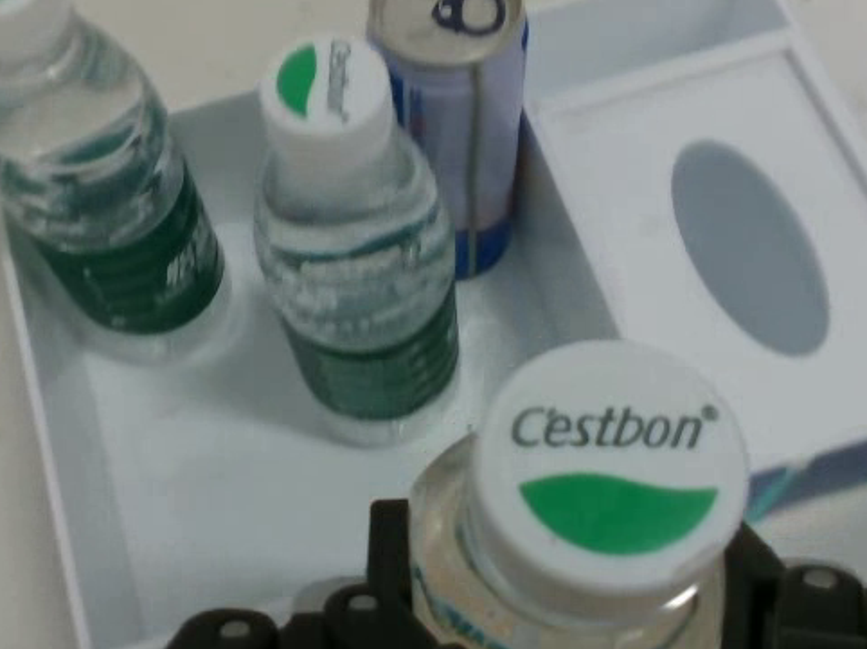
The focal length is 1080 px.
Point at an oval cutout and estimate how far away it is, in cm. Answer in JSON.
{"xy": [752, 243], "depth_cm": 36.7}
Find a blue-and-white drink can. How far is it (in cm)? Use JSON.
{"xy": [454, 128], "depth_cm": 35.7}
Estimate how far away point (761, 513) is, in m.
0.397
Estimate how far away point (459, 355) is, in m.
0.436
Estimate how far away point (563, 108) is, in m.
0.388
